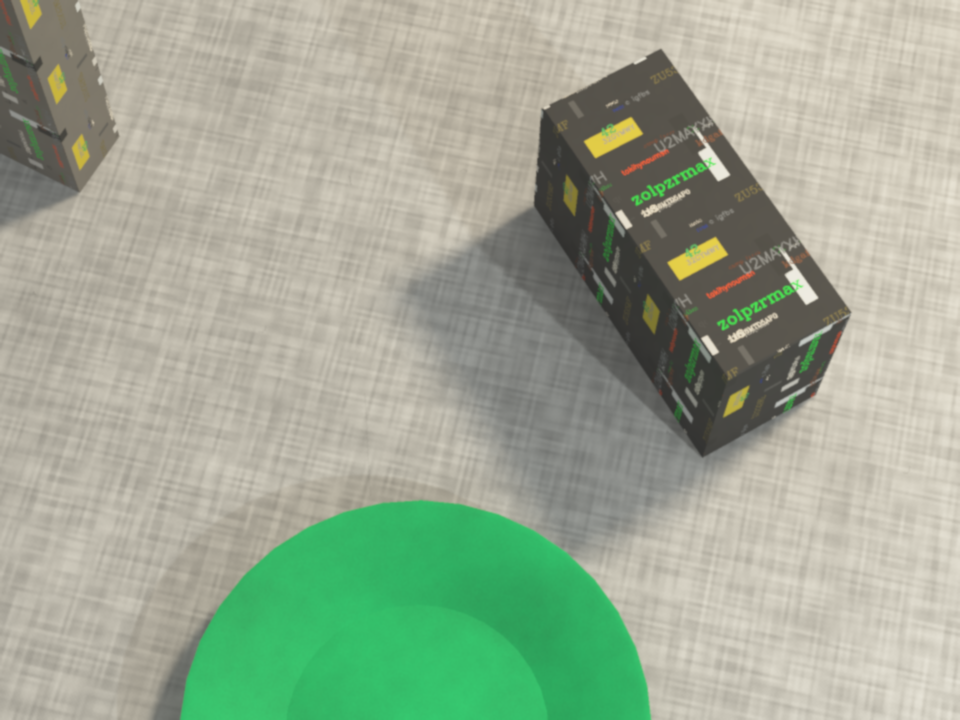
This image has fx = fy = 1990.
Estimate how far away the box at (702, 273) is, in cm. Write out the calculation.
Real span ≈ 18.0 cm
Edge pixels: (579, 90), (792, 407)
Span in pixels = √((792 - 579)² + (407 - 90)²) = 382 px
Depth = focal length × real span / span in pixels = 1990 × 18.0 / 382 = 93.8 cm
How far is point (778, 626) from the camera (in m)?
0.910
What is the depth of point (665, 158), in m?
0.898
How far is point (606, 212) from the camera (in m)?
0.895
